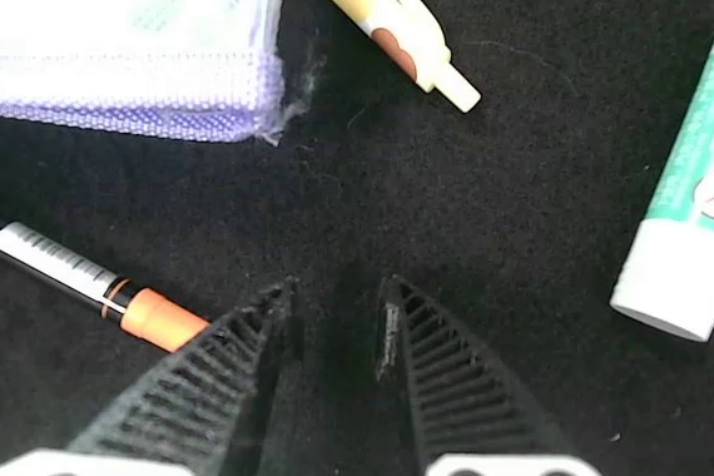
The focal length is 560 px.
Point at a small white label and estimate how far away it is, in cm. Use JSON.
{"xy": [16, 241], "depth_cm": 13.6}
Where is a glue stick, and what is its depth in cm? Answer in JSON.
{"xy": [685, 254], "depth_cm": 12.7}
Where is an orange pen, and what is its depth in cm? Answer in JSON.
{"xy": [148, 316], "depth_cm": 13.2}
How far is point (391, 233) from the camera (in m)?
0.143
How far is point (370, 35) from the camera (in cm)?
14.0
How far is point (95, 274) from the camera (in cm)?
13.6
